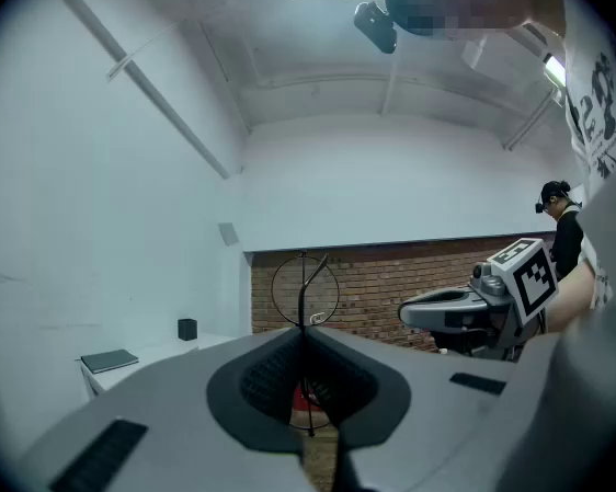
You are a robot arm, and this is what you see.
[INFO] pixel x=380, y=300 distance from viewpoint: 1.6 meters
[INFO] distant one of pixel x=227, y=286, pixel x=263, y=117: pixel x=263, y=117
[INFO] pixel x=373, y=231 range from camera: 1.5 meters
